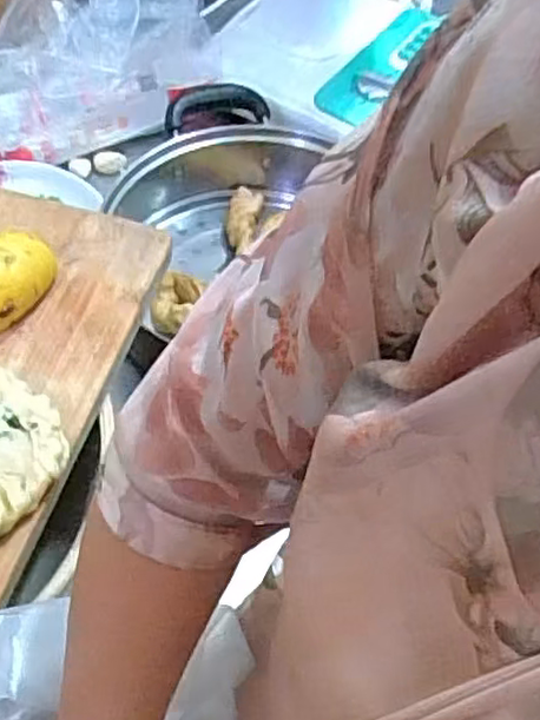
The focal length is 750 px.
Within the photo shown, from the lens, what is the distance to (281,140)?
0.785m

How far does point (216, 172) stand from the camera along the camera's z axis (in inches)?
31.00

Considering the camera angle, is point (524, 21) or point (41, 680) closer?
point (524, 21)

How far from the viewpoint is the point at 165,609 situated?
1.026 ft

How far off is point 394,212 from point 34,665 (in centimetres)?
28.5

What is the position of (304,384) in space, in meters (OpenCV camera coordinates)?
(0.011, 0.009, 0.250)

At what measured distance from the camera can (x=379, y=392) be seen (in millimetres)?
210

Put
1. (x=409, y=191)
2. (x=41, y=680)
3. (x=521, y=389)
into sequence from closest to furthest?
1. (x=521, y=389)
2. (x=409, y=191)
3. (x=41, y=680)

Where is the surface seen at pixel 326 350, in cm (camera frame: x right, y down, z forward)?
(1.7, -0.2, 24.8)

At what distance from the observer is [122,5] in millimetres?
781

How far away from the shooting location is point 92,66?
0.773 meters

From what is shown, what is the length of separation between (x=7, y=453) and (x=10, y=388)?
4.3 centimetres

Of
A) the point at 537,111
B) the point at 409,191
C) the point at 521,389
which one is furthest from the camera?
the point at 409,191

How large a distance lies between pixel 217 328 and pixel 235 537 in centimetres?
9.0

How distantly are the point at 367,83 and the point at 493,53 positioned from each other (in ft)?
2.320

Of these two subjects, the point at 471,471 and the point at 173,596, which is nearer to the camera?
the point at 471,471

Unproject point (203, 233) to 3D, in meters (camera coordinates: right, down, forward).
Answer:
(-0.071, -0.123, 0.790)

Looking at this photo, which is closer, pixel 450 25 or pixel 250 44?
pixel 450 25

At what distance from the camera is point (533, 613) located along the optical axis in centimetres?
16.5

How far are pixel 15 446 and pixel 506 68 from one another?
12.12 inches

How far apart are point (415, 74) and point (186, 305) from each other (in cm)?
47.0

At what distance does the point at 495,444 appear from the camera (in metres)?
0.178

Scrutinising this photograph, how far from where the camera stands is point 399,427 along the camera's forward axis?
181mm
